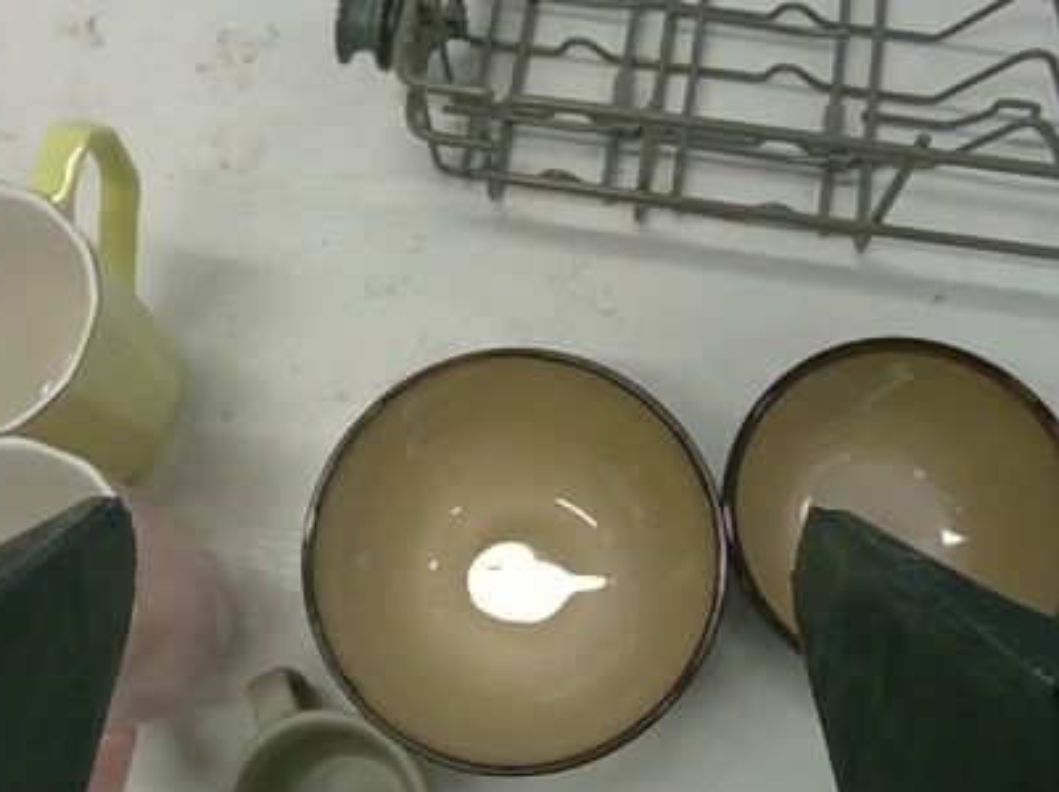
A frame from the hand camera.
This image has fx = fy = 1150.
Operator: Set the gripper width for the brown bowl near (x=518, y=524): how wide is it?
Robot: 12.7 centimeters
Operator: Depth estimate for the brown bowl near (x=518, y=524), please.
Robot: 40.5 centimeters
